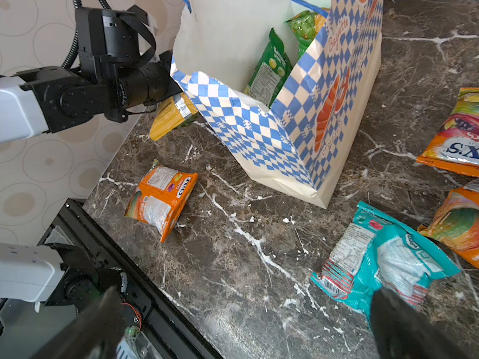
Prompt: At what distance from the camera does the slippery teal packet at column 386, row 260 appear?
A) 165 mm B) 332 mm
Response: B

Prompt: L/R offset to the slippery teal packet at column 386, row 260 from the tips?
A) left: 177 mm B) right: 177 mm
Response: B

